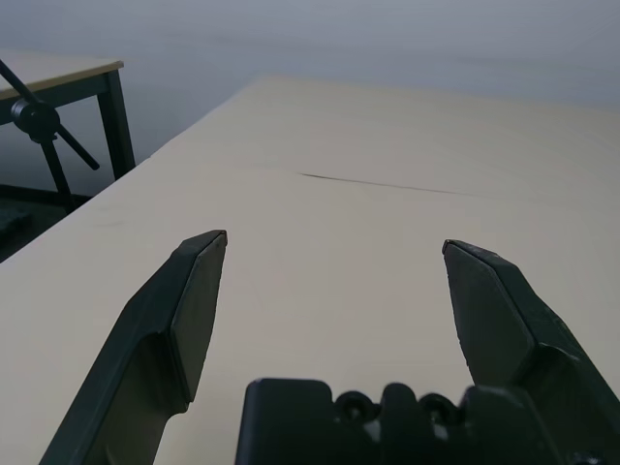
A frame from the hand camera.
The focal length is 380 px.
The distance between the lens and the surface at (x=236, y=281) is 271 mm.
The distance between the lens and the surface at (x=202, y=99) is 1242 mm.
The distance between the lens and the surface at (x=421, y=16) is 872 mm.
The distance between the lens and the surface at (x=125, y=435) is 67 mm.
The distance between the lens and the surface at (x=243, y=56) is 1101 mm.
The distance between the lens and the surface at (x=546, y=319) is 80 mm.
